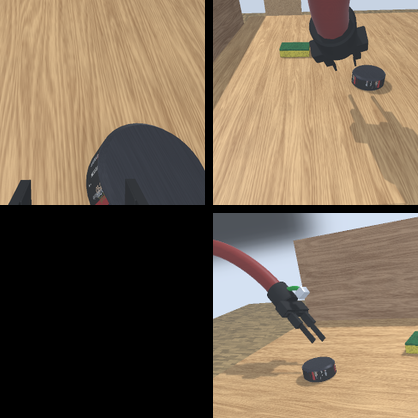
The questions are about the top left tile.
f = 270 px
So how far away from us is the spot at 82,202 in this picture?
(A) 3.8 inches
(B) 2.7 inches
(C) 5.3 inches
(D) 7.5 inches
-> D
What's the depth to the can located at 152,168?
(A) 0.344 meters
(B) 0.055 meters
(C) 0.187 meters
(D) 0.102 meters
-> C
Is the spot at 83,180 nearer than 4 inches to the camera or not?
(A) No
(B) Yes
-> A
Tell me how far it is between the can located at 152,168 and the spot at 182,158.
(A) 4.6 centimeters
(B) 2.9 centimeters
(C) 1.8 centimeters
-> B
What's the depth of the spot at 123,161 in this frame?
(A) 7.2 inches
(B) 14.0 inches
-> A
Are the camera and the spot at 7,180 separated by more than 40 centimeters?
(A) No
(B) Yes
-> A
